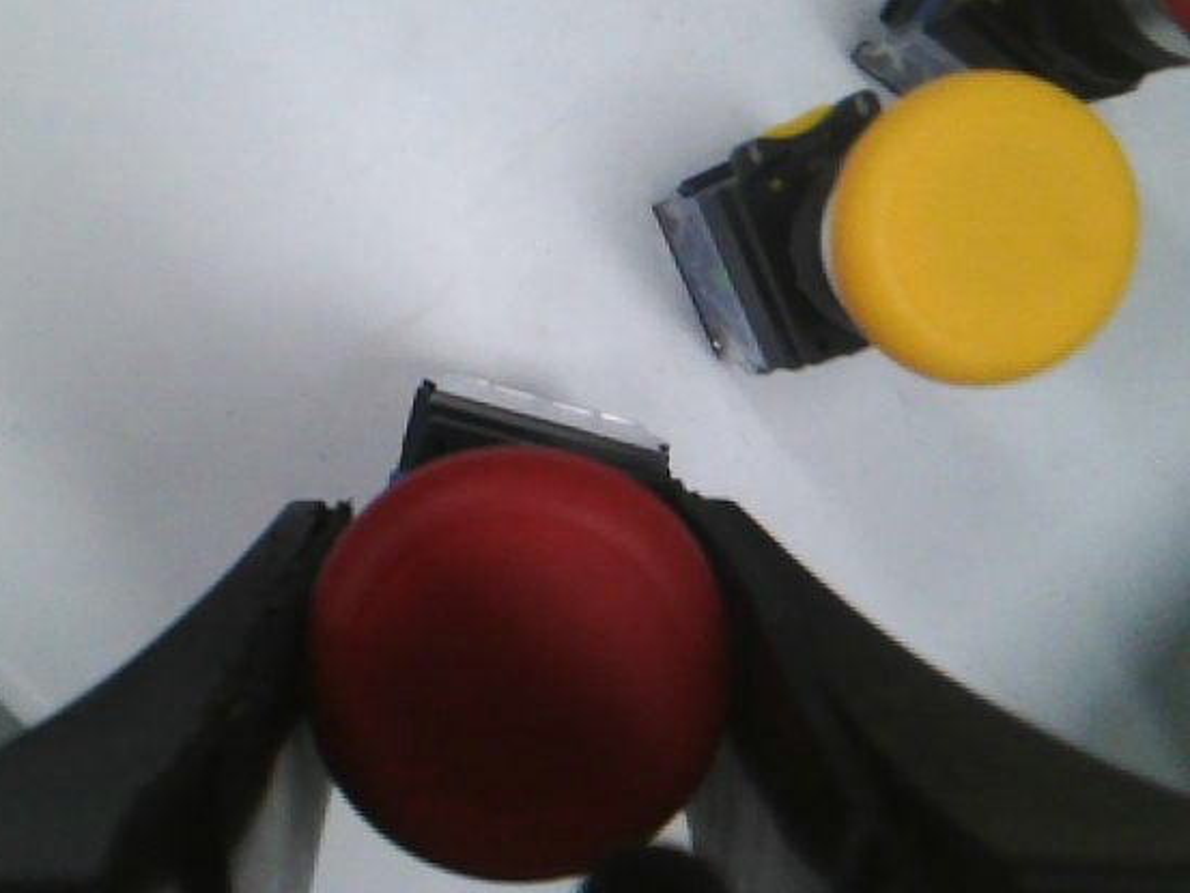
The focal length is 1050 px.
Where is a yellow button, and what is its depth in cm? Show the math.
Position in the image: (982, 220)
Opposite edges: (982, 72), (982, 381)
Apparent size = 381 - 72 = 309 px
Actual size ≈ 3.6 cm
Depth = focal length * actual size / apparent size = 1050 * 3.6 / 309 = 12.2 cm
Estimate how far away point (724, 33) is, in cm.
19.6
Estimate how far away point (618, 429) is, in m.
0.149
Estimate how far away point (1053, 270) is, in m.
0.125
